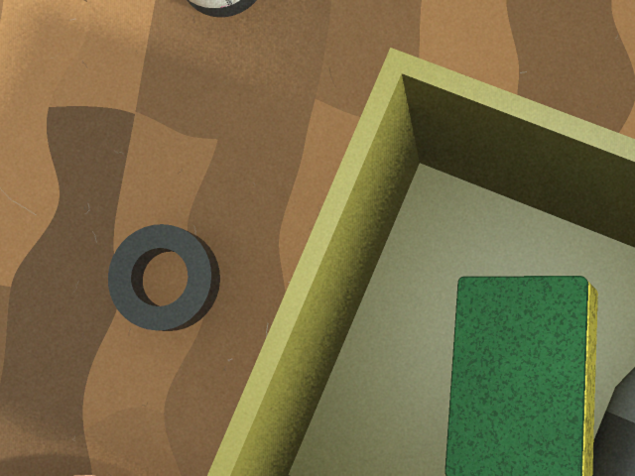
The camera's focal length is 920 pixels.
<question>How much deeper does the point at column 616, row 5 sit in the image than the point at column 291, row 397?
[A] 35.3 cm [B] 15.7 cm [C] 23.6 cm [D] 10.5 cm</question>
<answer>[D]</answer>
<question>Depth of the point at column 555, row 410 from the viewer?
[A] 25.4 cm [B] 42.7 cm</question>
<answer>[B]</answer>
<question>If you stretched a string from the point at column 518, row 317 straight to the point at column 508, row 321, how long would it be?</question>
<answer>0.5 cm</answer>
<question>Is the point at column 508, row 321 less than 90 cm from the camera?
[A] Yes [B] No</question>
<answer>[A]</answer>
